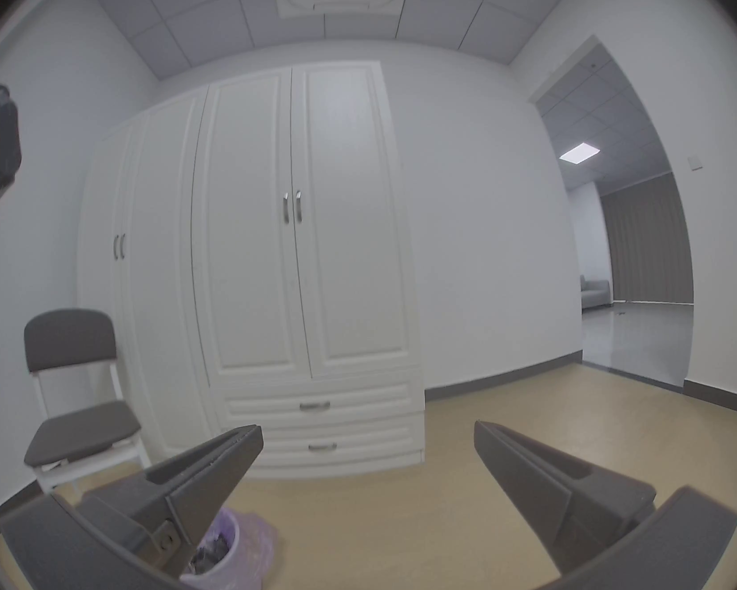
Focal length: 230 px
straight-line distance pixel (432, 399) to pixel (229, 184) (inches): 62.7
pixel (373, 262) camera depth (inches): 30.9
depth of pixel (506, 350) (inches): 57.5
